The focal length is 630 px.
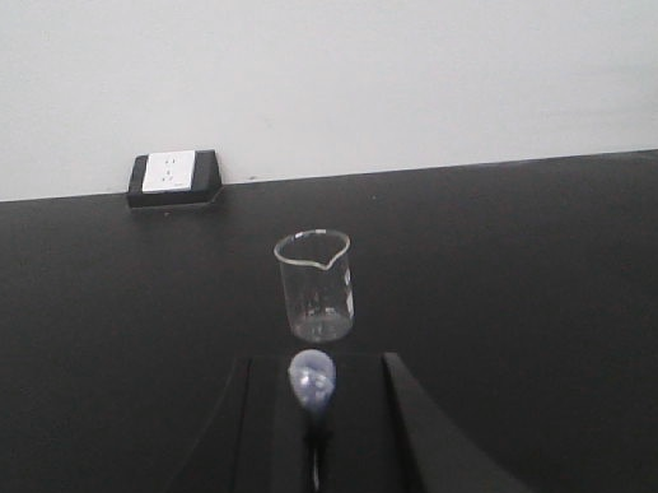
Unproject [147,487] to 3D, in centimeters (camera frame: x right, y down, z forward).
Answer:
(-14.1, 18.7, 49.1)

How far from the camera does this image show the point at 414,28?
0.982 metres

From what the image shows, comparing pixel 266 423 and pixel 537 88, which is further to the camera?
pixel 537 88

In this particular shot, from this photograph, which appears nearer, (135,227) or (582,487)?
(582,487)

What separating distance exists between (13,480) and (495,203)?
687 mm

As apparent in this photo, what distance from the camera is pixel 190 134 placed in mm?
1085

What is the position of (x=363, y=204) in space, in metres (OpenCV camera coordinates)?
(0.053, -0.064, 0.965)

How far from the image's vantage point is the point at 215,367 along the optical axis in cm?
62.1

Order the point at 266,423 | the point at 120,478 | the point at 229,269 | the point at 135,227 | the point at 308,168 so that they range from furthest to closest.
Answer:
the point at 308,168 > the point at 135,227 > the point at 229,269 > the point at 120,478 > the point at 266,423

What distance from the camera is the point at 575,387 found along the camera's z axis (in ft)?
1.773

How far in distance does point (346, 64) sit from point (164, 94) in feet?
1.025

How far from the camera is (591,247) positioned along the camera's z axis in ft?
2.497

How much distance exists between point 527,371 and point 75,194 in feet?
2.924

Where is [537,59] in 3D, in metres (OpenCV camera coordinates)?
(0.326, -0.293, 0.990)

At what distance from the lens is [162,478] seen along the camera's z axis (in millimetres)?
498

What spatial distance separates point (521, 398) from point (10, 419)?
1.510ft

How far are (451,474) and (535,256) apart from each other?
2.335 ft

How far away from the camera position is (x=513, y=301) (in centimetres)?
67.2

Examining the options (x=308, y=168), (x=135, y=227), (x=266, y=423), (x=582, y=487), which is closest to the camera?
(x=266, y=423)

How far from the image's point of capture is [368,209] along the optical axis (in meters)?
0.943

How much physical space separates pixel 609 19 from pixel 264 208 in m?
0.597

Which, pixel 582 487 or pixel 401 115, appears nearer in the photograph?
pixel 582 487

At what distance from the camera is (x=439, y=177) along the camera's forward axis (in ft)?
3.364
